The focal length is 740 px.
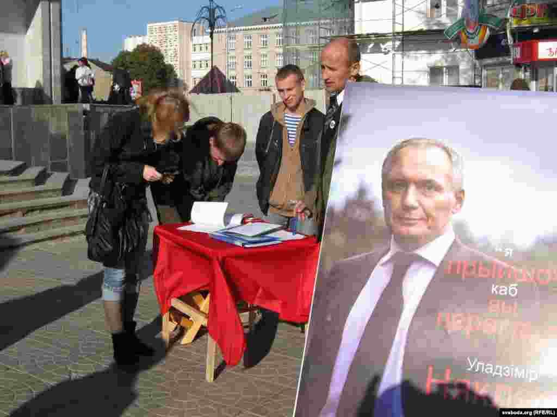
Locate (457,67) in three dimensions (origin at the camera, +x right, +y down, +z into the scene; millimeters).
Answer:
(9068, -7191, 37344)

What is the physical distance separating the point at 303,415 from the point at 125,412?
1805 mm

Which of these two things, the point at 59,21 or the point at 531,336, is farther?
the point at 59,21

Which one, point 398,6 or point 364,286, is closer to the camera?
point 364,286

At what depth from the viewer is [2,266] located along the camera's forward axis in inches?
304

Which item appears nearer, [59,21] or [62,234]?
[62,234]

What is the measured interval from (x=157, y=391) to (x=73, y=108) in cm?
915

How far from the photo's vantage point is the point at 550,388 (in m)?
2.32

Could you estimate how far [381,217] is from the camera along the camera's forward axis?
8.57 feet

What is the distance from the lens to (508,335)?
2.38 m

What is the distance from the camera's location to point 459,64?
37.0 meters

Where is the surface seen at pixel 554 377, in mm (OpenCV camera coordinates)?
(872, 533, 2324)

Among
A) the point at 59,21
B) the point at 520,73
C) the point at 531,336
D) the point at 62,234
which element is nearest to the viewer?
the point at 531,336

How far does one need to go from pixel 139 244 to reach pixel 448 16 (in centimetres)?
3611

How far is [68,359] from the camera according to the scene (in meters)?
4.82

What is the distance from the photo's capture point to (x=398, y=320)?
2467 mm

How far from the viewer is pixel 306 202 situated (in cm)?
479

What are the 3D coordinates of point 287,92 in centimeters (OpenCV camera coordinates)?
(6, -77, 483)

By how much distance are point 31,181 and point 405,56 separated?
98.8 feet

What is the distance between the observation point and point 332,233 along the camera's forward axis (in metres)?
2.67

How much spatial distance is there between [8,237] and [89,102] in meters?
12.6

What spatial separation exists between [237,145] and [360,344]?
2501 millimetres

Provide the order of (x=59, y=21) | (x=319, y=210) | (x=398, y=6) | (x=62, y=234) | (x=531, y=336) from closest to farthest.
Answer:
1. (x=531, y=336)
2. (x=319, y=210)
3. (x=62, y=234)
4. (x=59, y=21)
5. (x=398, y=6)
